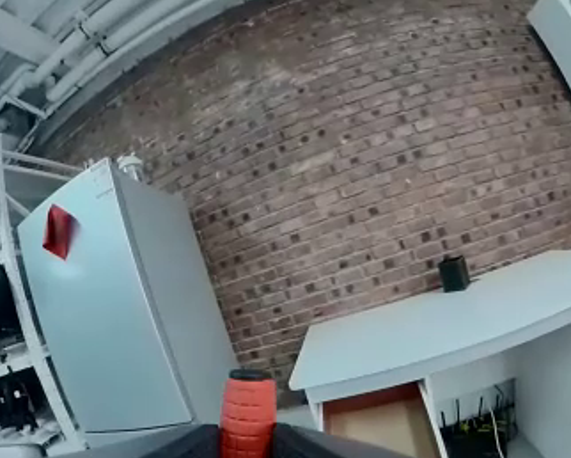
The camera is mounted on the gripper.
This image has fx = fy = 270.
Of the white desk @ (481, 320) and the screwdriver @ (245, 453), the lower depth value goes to the screwdriver.
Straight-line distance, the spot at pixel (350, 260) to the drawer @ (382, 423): 69.4 centimetres.
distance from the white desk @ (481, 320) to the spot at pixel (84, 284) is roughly 118.5 centimetres
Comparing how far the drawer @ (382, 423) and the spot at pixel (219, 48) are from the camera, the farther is the spot at pixel (219, 48).
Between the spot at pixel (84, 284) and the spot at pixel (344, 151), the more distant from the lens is the spot at pixel (344, 151).
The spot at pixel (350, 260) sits 119.0 centimetres from the camera.
